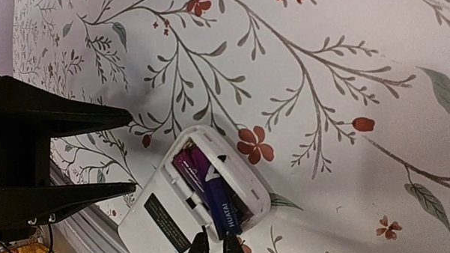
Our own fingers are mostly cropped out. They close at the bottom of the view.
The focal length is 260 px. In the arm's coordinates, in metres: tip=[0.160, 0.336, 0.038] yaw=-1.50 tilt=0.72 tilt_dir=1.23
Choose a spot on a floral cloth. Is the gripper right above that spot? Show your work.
Floral cloth: pixel (299, 43)
Going straight down, the gripper lands at: (225, 233)
Gap right in the image ~ 0.018 m
Gap up in the image ~ 0.076 m
Image right, in the arm's axes = (cos(yaw), sin(yaw)) = (cos(-1.50), sin(-1.50)) = (0.071, -0.997)
Image up, in the arm's axes = (-sin(yaw), cos(yaw)) = (0.997, 0.071)
Move = gap right * image right + gap up * image up = 0.018 * (0.071, -0.997) + 0.076 * (0.997, 0.071) = (0.077, -0.013) m
New position = tip + move = (0.160, 0.336) + (0.077, -0.013) = (0.237, 0.323) m
Length of the move = sqrt(0.077**2 + (-0.013)**2) = 0.078 m
Lined up (within 0.02 m)? 0.078 >= 0.02, so no
